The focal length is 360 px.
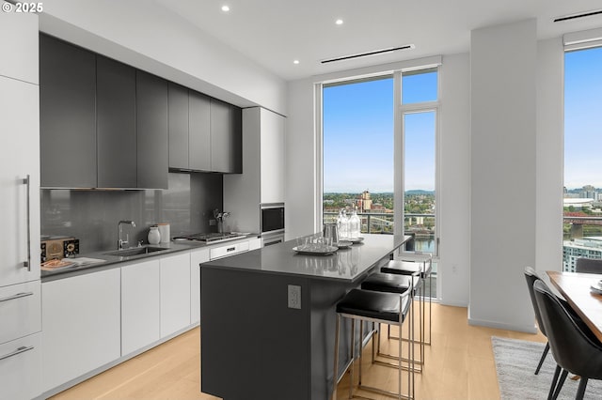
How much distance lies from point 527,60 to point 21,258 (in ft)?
15.1

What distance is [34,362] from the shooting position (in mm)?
2283

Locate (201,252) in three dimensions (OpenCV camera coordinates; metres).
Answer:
(-1.04, 0.55, 3.76)

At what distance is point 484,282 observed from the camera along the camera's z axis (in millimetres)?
3820

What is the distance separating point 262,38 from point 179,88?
1066 millimetres

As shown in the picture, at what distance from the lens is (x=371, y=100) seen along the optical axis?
16.6ft

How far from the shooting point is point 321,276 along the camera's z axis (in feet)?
6.22

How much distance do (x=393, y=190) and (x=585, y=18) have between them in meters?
2.64

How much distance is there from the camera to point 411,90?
479cm

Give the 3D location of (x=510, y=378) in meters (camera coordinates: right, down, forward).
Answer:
(1.57, 1.34, 2.69)

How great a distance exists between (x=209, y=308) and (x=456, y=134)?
12.0 feet

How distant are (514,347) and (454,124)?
259 centimetres

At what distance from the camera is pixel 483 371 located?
2.83m

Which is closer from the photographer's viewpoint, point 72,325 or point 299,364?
point 299,364

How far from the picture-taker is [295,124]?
5387mm

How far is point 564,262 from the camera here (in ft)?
13.4

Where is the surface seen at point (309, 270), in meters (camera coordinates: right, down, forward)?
(0.05, 0.40, 2.03)

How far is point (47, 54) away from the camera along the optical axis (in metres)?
2.60

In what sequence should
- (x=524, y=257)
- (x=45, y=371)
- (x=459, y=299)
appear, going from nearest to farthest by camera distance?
(x=45, y=371) → (x=524, y=257) → (x=459, y=299)

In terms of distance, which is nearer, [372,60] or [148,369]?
[148,369]

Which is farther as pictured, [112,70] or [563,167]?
[563,167]

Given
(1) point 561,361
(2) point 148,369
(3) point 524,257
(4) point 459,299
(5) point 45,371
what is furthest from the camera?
(4) point 459,299

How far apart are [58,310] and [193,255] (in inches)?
52.7
